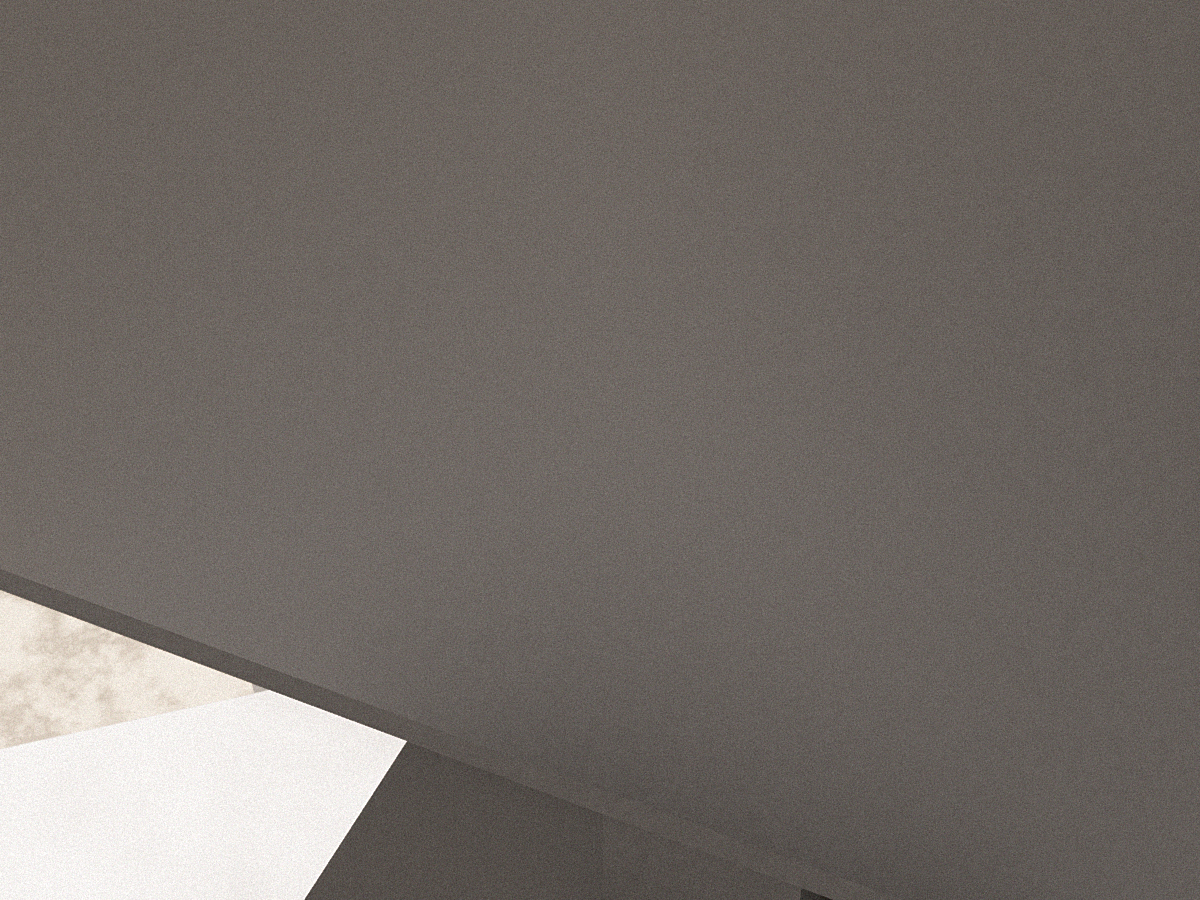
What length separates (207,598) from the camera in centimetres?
45.1

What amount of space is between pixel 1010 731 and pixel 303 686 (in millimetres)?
193

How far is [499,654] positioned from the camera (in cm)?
41.3

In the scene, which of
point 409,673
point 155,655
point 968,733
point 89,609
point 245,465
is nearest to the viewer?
point 968,733

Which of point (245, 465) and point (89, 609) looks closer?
point (245, 465)

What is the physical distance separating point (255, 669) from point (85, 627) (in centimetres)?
135.1

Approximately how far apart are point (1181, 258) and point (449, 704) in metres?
0.230

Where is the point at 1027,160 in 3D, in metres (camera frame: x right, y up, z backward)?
(0.066, 0.045, -0.269)

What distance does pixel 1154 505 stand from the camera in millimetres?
302

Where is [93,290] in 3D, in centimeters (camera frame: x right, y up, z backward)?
(-11.3, 3.5, -38.7)

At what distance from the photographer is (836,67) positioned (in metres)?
0.272

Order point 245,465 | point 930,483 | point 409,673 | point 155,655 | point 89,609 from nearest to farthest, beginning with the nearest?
point 930,483 → point 245,465 → point 409,673 → point 89,609 → point 155,655

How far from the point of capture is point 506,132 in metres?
0.309

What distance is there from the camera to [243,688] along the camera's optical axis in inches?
66.39

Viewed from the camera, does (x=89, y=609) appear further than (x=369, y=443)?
Yes

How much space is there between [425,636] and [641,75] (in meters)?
0.177

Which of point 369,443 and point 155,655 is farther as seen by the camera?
point 155,655

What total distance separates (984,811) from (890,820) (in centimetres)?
2.4

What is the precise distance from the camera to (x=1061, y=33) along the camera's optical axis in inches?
9.97

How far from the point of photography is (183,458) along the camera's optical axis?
1.361 feet

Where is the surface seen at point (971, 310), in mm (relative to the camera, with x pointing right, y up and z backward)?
(62, 23, -292)

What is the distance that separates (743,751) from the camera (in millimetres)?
398

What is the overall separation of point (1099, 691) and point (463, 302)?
0.145 meters
